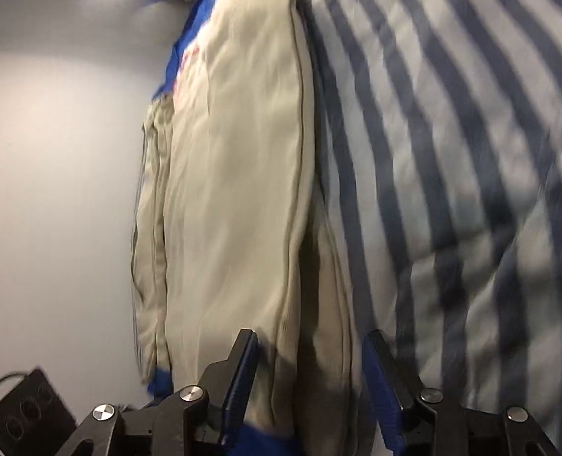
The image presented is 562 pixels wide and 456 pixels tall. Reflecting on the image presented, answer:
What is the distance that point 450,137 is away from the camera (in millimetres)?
84

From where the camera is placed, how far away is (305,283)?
13.2 cm

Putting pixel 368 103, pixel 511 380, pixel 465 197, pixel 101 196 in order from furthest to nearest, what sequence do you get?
pixel 101 196, pixel 368 103, pixel 465 197, pixel 511 380

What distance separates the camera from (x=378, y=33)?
0.373ft

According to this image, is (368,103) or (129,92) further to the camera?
(129,92)

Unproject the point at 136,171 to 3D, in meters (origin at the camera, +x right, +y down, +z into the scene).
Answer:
(-0.442, -0.180, 0.838)

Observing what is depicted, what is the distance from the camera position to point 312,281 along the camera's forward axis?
13.0cm

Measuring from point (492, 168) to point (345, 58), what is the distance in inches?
3.79

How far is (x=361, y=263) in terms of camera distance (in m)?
0.116

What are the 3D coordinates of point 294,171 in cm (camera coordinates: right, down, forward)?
(0.6, -2.7, 14.3)

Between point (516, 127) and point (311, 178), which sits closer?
point (516, 127)

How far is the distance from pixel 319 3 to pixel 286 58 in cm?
5.0

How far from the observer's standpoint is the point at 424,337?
0.284 ft

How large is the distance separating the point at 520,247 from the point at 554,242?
10 mm

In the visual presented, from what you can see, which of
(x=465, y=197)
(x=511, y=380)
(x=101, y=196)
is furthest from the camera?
(x=101, y=196)

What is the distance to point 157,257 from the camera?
404 millimetres

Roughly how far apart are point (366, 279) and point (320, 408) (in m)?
0.063

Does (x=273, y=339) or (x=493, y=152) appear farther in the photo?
(x=273, y=339)

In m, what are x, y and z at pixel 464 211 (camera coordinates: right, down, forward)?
(0.055, -0.006, 0.079)

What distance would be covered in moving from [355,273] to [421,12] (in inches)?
4.63

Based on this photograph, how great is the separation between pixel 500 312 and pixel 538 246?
2.2 cm

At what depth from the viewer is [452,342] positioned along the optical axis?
0.252 feet

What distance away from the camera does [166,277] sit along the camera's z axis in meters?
0.368
